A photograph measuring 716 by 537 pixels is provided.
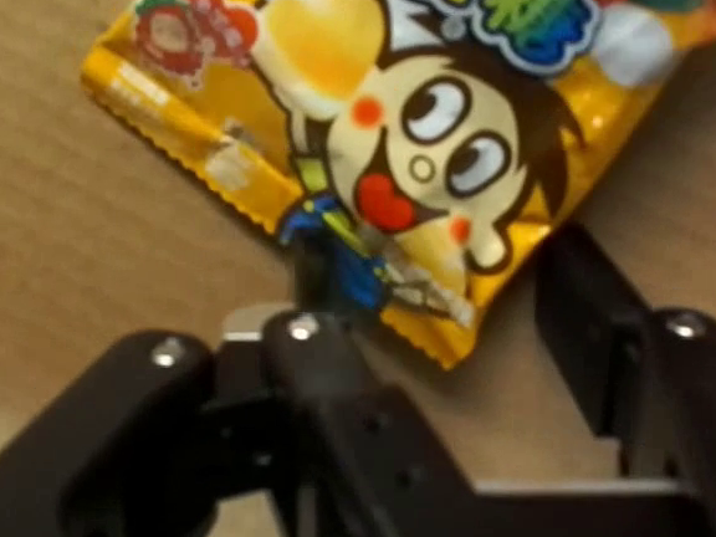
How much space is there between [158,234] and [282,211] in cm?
3.2

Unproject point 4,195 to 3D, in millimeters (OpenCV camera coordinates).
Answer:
(-74, -15, 186)

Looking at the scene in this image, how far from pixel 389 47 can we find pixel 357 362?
0.188 ft

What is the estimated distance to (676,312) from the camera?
0.138m

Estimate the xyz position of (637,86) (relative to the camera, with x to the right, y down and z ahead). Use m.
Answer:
(0.044, -0.029, 0.147)

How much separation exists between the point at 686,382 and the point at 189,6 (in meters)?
0.101

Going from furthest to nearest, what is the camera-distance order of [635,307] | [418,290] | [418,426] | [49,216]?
[49,216] → [418,290] → [635,307] → [418,426]

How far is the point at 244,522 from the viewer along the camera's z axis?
0.199 metres

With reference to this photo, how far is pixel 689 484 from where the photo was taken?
10.0 centimetres

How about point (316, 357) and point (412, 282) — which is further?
point (412, 282)

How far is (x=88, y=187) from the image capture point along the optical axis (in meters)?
0.183

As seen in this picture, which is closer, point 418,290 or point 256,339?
point 256,339

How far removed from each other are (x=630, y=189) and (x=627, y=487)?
0.082 m

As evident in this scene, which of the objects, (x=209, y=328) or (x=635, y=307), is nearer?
(x=635, y=307)

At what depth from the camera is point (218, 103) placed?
16.3cm

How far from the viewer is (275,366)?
12.0cm

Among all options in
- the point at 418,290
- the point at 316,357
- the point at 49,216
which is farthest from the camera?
the point at 49,216

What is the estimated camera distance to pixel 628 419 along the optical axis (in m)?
0.139

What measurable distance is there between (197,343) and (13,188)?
86 millimetres

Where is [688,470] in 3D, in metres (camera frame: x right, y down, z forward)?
(0.034, 0.021, 0.101)

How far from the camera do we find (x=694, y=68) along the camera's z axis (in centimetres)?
16.7

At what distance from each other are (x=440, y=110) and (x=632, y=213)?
46 mm

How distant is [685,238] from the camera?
175mm
